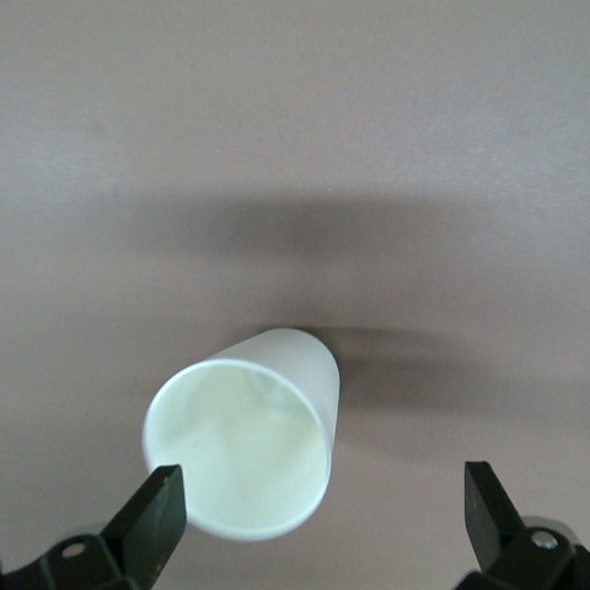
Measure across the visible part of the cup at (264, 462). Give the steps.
Physical size ≈ 7.1 cm
Edges: (214, 355), (294, 527)
Apparent size = √((294 − 214)² + (527 − 355)²) = 190 px
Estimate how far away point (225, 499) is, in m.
0.19
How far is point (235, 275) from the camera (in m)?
0.25
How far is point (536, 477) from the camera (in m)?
0.25
